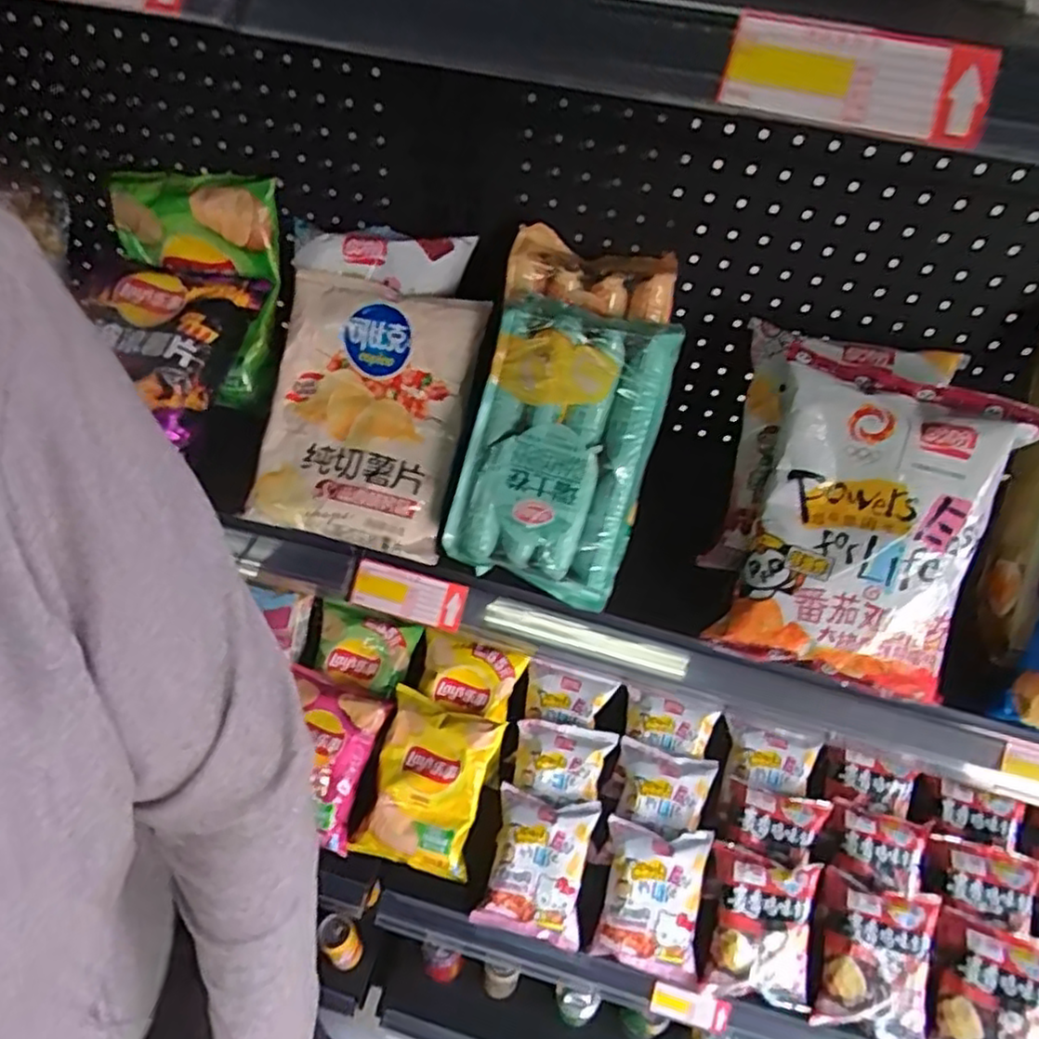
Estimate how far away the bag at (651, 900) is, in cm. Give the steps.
Opposite edges: (695, 831), (673, 982)
Physical size: about 19.9 cm
Size in pixels = sqrt((695 - 673)^2 + (982 - 831)^2) = 153 px
Focal length: about 700 px
Depth = focal length * physical size / size in pixels = 700 * 19.9 / 153 = 91.0 cm
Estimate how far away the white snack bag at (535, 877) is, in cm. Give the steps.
Opposite edges: (594, 800), (563, 950)
Physical size: about 20.2 cm
Size in pixels = sqrt((594 - 563)^2 + (950 - 800)^2) = 153 px
Depth = focal length * physical size / size in pixels = 700 * 20.2 / 153 = 92.4 cm
